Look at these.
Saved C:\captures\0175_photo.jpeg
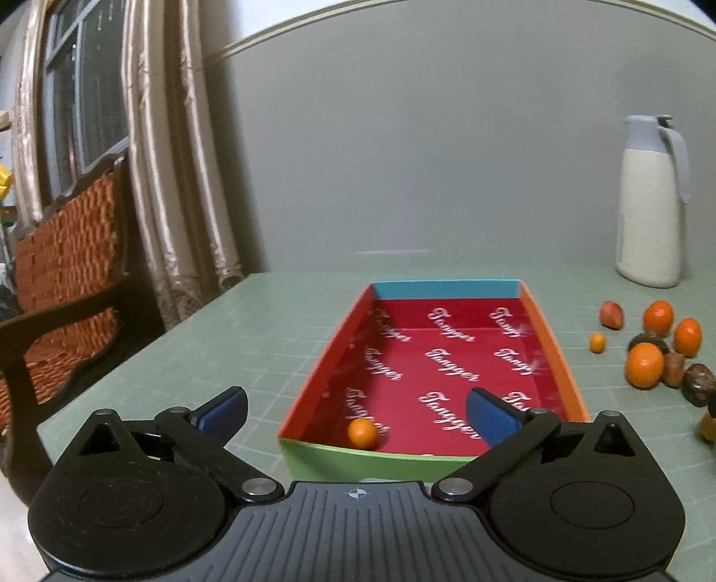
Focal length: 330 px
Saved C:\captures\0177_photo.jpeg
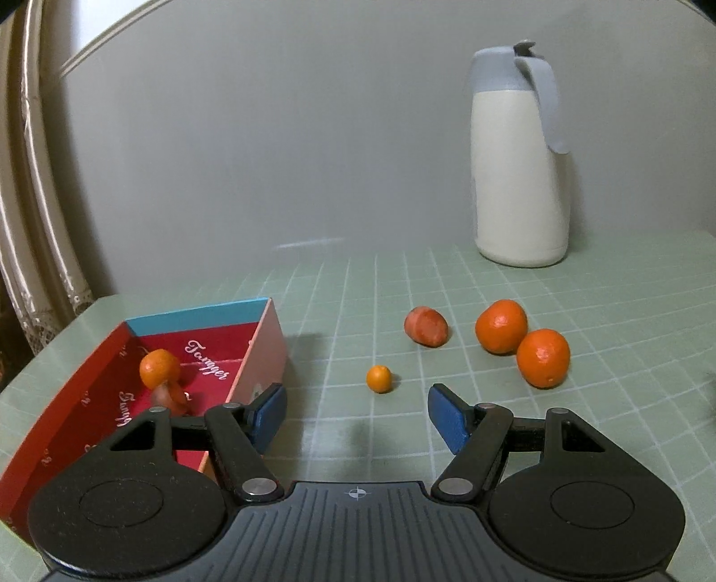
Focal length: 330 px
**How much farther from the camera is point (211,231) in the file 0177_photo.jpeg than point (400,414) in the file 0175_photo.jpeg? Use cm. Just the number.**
27.0

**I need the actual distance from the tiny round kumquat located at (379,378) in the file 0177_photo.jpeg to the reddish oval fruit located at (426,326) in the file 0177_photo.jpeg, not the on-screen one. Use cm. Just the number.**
6.3

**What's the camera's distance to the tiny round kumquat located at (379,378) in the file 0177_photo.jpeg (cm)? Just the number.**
22.6

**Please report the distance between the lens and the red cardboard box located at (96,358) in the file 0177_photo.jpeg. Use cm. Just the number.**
22.8

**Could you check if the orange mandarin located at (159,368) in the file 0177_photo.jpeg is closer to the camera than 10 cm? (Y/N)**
N.

